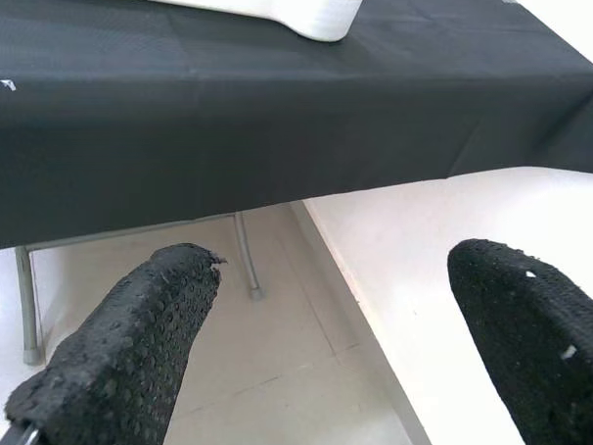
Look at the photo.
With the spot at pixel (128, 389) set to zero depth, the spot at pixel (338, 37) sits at 20.7 centimetres.
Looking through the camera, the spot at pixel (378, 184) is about 34.0 centimetres away.
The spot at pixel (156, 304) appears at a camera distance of 6.9 centimetres.
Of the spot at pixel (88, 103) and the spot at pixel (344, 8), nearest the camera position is the spot at pixel (88, 103).
